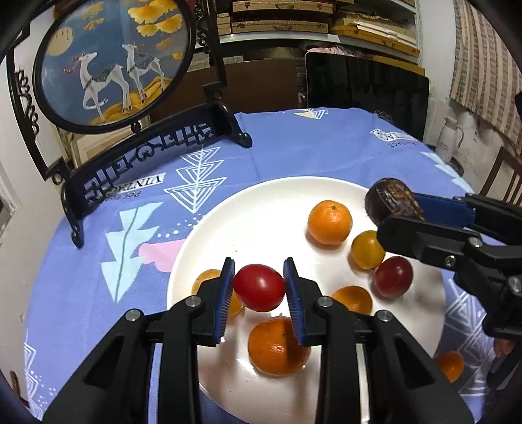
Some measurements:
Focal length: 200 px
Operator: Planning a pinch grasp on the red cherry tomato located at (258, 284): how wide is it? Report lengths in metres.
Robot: 0.030 metres
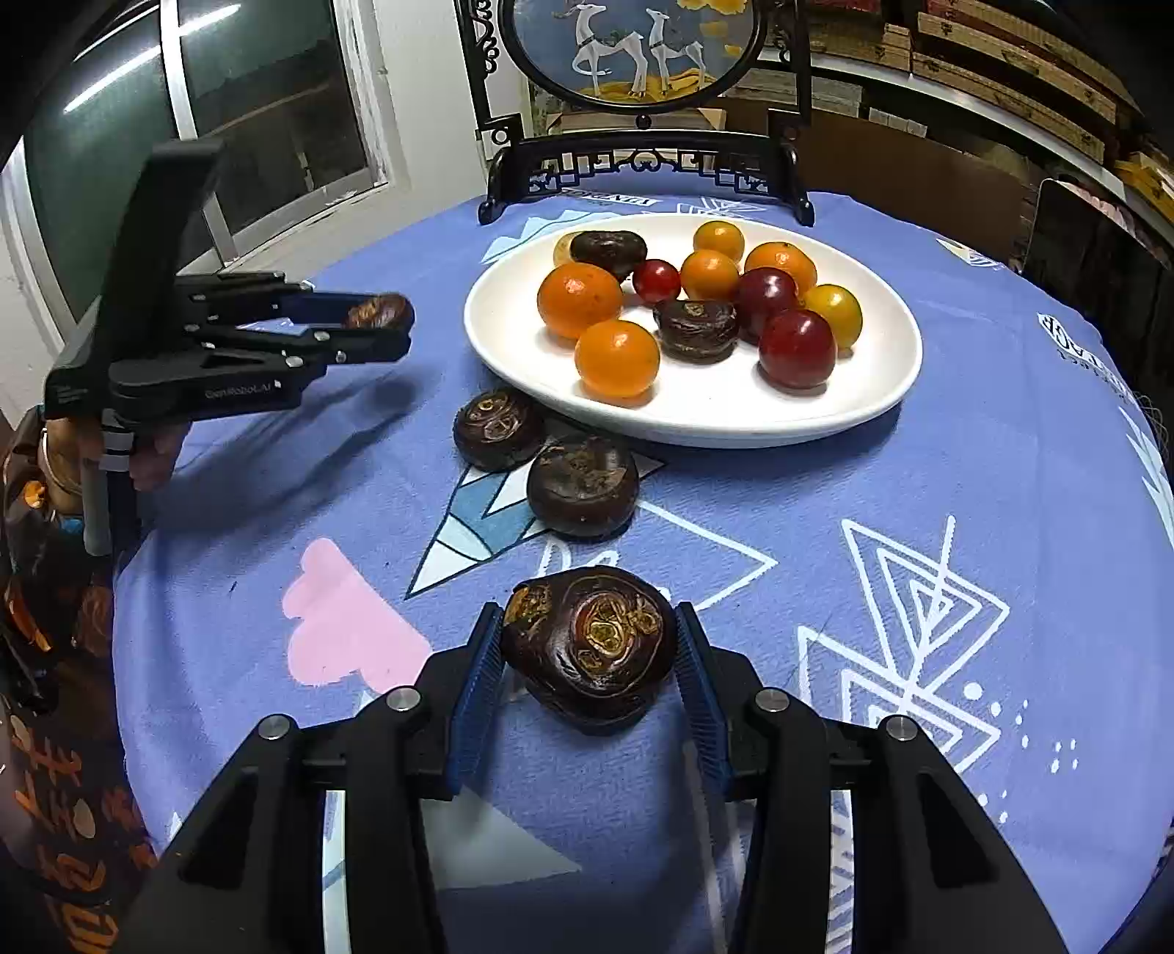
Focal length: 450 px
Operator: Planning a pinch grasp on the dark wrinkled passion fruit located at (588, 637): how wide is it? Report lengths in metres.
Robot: 0.044 metres
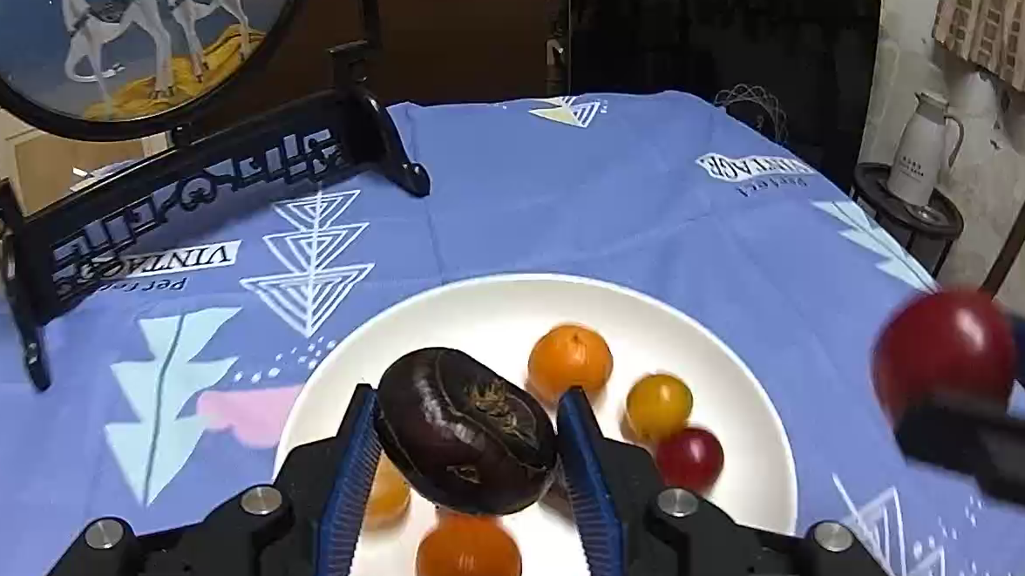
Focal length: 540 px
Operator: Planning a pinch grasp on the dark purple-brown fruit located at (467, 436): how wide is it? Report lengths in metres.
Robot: 0.042 metres
